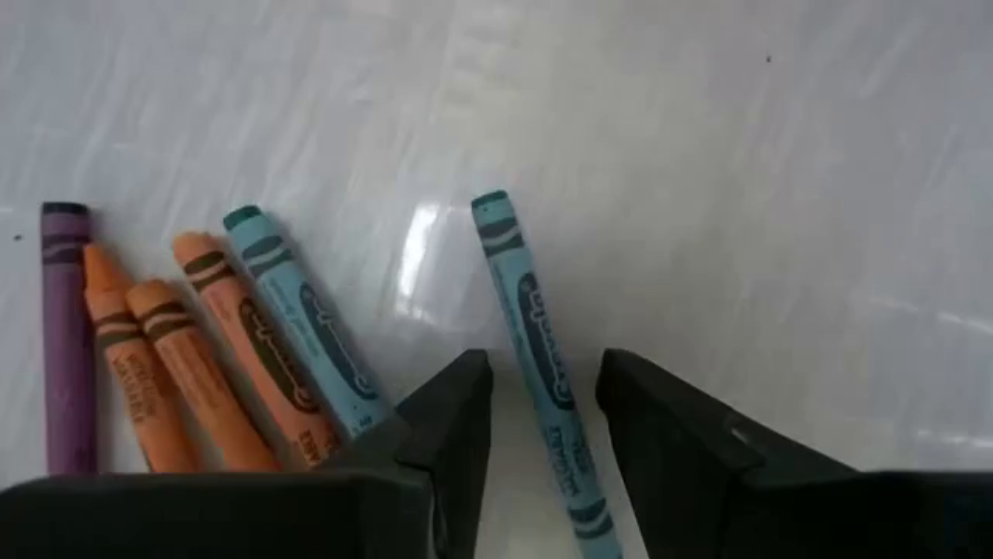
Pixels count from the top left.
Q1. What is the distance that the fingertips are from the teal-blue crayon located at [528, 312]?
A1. 0.6 inches

